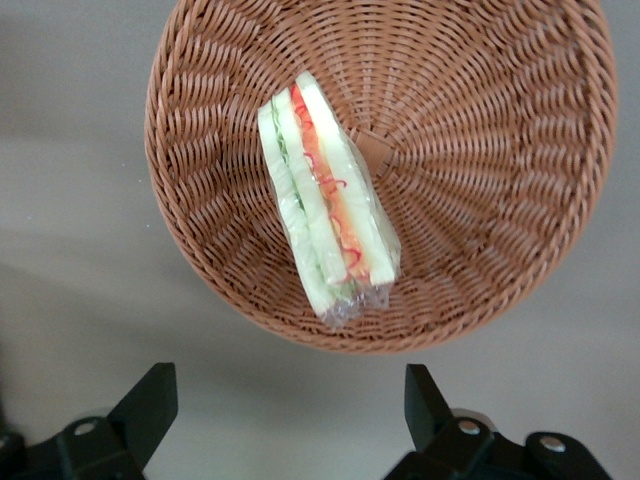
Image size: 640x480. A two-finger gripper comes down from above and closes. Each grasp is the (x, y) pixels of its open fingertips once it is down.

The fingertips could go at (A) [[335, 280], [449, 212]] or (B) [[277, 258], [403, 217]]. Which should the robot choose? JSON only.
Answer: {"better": "B", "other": "finger_hits_object"}

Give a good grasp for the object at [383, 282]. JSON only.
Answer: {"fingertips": [[276, 271], [398, 189]]}

